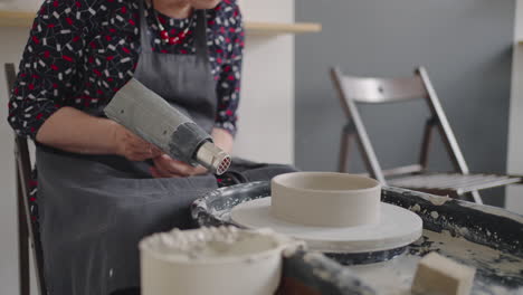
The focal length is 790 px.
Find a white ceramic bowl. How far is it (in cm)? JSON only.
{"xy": [325, 199], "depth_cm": 108.2}
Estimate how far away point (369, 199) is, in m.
1.097
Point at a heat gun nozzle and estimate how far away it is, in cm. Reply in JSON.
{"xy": [214, 158], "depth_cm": 119.9}
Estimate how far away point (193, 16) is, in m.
1.684
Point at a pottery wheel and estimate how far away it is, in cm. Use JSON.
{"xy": [338, 237], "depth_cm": 105.3}
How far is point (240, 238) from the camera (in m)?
0.926
